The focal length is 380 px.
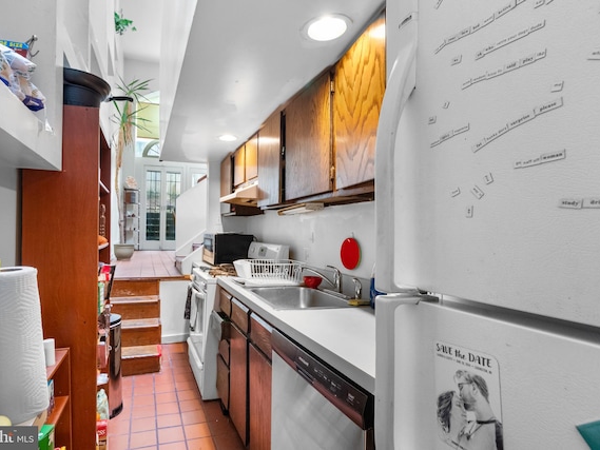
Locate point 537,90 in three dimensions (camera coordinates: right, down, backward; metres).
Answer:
(0.28, -0.16, -0.44)

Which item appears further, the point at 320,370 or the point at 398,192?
the point at 320,370

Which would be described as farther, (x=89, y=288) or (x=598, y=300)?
(x=89, y=288)

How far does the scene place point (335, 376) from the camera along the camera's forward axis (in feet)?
3.91

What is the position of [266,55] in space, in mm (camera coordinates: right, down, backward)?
(-169, -848, -1880)

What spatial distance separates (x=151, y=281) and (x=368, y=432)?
3621mm

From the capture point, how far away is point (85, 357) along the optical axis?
5.31 ft

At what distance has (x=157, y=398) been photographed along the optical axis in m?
3.00

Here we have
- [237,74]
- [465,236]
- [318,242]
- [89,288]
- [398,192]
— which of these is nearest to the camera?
[465,236]

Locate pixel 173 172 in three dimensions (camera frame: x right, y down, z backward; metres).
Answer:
(-2.78, -1.16, -8.28)

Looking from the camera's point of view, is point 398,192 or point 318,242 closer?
point 398,192

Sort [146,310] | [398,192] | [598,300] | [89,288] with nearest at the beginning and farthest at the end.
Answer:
[598,300]
[398,192]
[89,288]
[146,310]

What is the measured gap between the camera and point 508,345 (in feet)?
1.54

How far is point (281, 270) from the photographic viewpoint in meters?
2.98

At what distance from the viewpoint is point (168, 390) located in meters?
3.17

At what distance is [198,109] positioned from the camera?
106 inches

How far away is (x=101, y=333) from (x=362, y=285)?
150cm

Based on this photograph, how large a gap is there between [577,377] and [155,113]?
324 inches

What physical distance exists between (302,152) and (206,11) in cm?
96

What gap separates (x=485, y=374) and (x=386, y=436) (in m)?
0.23

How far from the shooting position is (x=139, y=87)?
11.3ft

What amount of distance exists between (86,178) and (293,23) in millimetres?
1121

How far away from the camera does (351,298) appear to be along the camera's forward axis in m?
2.15
